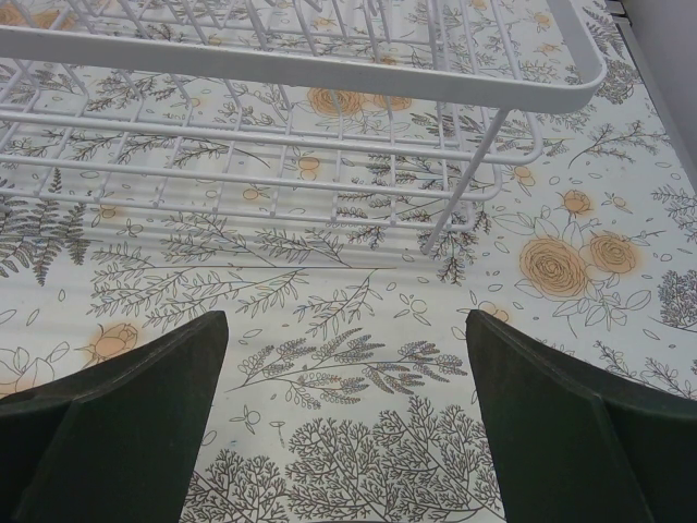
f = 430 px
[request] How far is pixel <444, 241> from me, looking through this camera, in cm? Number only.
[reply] 24.5
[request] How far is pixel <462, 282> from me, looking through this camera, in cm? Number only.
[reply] 23.2
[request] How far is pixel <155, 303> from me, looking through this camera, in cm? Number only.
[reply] 21.2
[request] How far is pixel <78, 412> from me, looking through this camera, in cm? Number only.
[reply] 7.0
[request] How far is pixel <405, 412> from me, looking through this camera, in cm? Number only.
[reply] 19.5
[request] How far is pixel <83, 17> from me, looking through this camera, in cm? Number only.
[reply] 32.0
